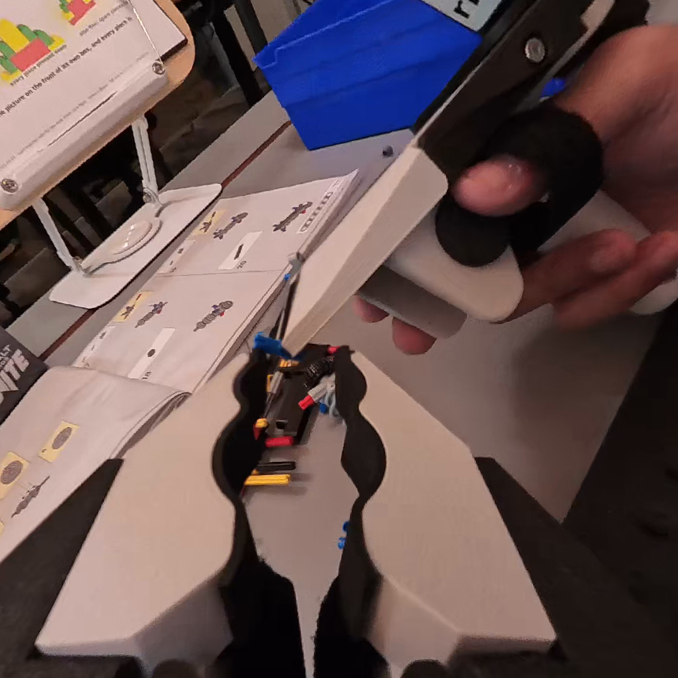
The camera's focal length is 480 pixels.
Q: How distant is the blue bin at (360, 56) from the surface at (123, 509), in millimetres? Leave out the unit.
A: 482
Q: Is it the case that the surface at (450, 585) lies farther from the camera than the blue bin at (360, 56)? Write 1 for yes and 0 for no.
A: 0
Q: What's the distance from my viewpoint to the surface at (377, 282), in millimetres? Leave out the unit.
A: 175
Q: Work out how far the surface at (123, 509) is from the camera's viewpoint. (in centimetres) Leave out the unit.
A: 7.7
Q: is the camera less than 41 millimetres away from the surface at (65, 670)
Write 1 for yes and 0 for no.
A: 0
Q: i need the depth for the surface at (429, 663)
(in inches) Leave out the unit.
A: 2.2
